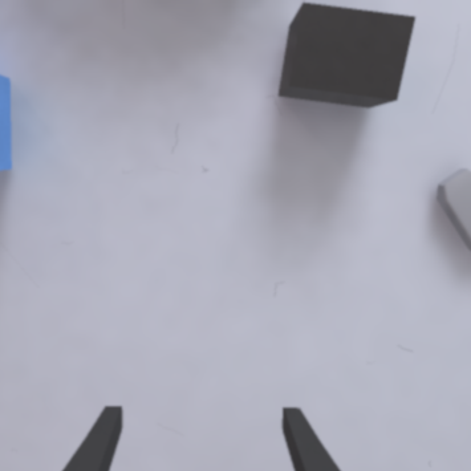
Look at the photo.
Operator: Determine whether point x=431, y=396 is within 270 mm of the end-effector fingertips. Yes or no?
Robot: yes
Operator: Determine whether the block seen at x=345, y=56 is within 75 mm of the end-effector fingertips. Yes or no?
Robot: no
